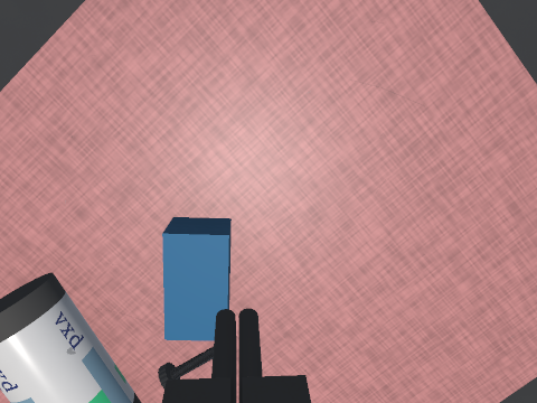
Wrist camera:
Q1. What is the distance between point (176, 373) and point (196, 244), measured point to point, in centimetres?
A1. 11

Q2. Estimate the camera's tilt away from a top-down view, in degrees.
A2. 14

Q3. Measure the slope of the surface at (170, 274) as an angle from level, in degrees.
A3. 0

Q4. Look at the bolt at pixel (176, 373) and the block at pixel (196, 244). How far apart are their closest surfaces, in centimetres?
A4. 2

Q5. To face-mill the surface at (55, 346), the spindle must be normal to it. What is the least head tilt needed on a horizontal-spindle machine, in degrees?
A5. 39

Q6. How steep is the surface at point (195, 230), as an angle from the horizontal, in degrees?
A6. 88

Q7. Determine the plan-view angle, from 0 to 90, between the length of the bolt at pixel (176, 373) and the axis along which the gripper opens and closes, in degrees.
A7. 31

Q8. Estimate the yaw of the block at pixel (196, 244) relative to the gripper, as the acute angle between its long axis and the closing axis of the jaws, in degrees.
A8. 87

